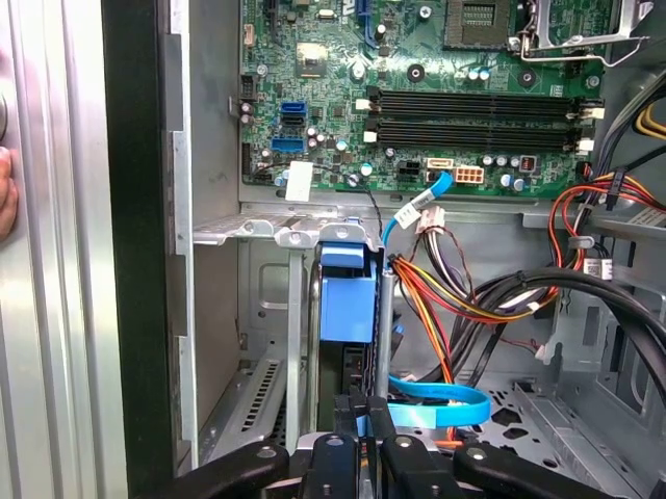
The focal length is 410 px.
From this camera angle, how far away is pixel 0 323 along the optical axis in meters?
0.342

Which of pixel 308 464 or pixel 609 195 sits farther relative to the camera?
pixel 609 195

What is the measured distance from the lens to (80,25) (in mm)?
298

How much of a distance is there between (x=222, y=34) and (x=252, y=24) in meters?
0.034

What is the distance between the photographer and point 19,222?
327 mm

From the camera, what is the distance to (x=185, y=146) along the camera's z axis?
14.5 cm

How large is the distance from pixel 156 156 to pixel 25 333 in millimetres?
301

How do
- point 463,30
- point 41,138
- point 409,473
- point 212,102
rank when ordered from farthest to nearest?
point 41,138
point 463,30
point 212,102
point 409,473

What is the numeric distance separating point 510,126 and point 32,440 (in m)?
0.467

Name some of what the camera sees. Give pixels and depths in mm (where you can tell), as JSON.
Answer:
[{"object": "disk", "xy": [346, 305], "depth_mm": 163}, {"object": "blue flat cable", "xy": [465, 413]}]

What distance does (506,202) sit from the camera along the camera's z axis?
11.74 inches

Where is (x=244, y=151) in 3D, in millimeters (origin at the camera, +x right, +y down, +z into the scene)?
(-62, -72, 287)

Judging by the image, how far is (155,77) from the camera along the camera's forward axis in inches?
5.34

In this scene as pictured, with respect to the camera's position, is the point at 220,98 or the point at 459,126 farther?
the point at 459,126

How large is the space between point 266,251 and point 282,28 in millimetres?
157

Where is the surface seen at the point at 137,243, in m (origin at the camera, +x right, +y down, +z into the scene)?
(-0.070, -0.004, 0.146)

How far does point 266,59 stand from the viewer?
10.99 inches

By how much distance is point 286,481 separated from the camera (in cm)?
10.1
